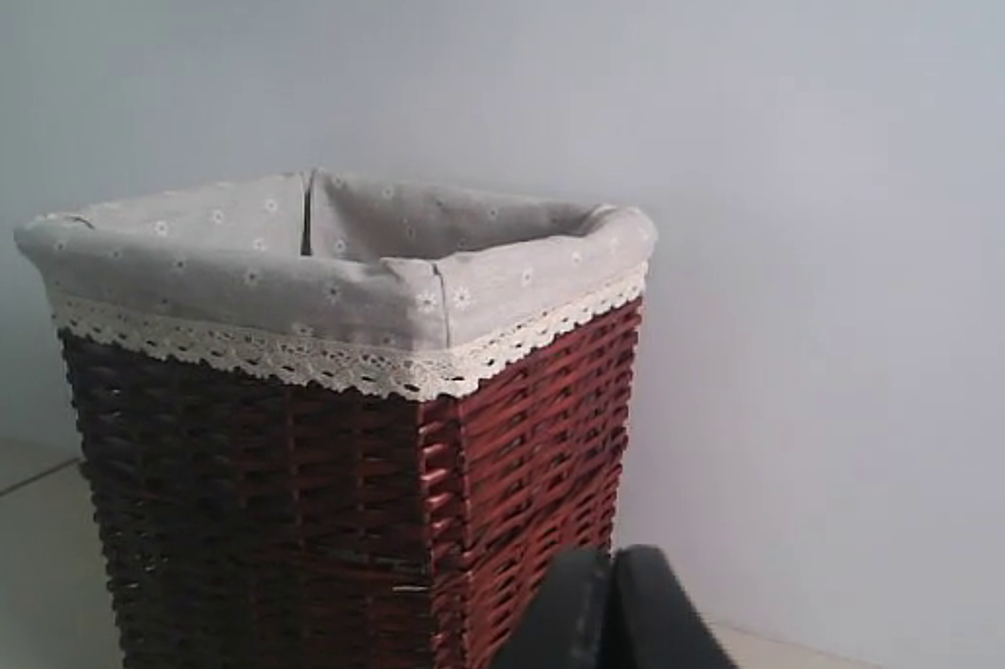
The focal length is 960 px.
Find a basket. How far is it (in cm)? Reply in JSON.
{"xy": [340, 494], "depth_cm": 49.4}
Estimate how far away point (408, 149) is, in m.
0.756
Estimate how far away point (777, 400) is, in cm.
70.6
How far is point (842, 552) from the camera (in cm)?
72.8
